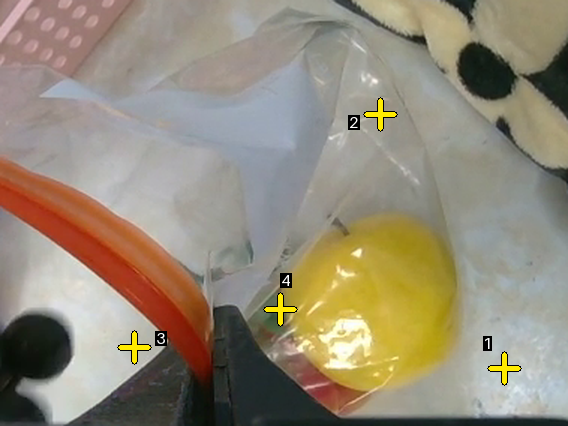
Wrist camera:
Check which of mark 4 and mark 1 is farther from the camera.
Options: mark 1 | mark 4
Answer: mark 1
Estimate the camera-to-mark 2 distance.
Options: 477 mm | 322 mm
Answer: 322 mm
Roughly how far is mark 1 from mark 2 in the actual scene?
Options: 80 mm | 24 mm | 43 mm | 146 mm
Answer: 146 mm
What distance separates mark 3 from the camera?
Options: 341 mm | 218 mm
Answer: 341 mm
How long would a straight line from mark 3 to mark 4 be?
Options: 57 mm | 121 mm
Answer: 121 mm
